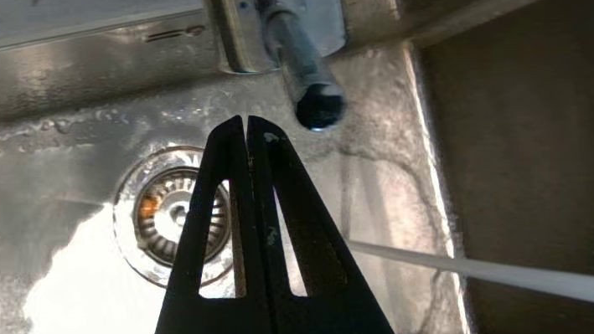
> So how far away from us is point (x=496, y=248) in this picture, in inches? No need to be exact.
about 19 inches
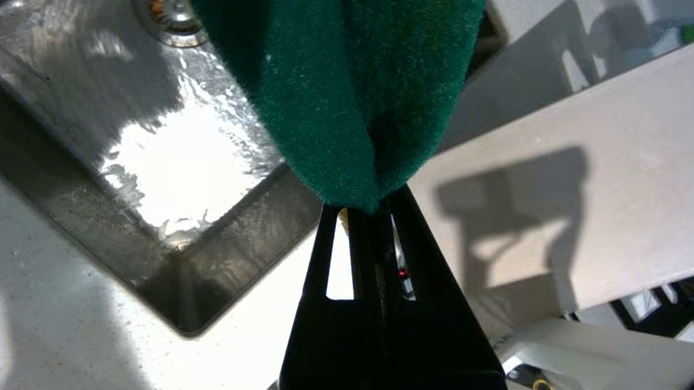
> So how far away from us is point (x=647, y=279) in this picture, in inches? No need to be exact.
about 17 inches
